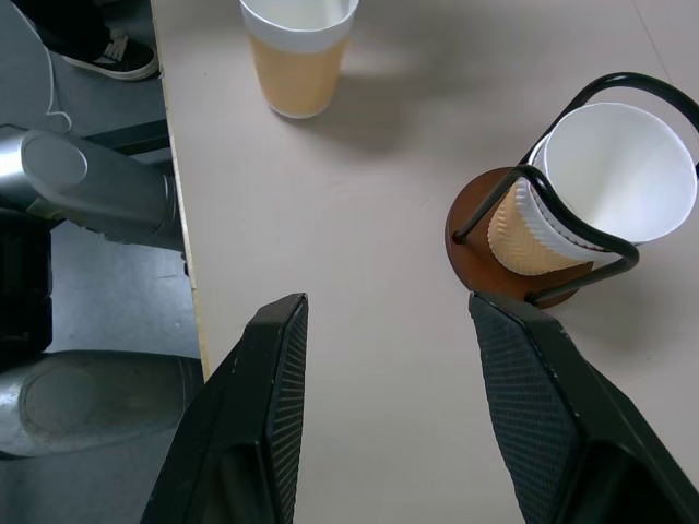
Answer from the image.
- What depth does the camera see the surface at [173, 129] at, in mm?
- The z-distance from the camera to the surface at [173, 129] is 327 mm.
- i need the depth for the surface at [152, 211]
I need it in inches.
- The distance from the camera to the surface at [152, 211] is 20.4 in.
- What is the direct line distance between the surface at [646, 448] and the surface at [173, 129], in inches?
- distance from the surface at [646, 448] to the surface at [173, 129] is roughly 13.4 in
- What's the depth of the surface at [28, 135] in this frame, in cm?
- In camera coordinates, the surface at [28, 135] has a depth of 41.7 cm.
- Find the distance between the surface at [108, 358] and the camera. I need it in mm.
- In camera coordinates, the surface at [108, 358] has a depth of 438 mm.
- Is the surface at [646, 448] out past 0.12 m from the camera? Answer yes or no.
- no
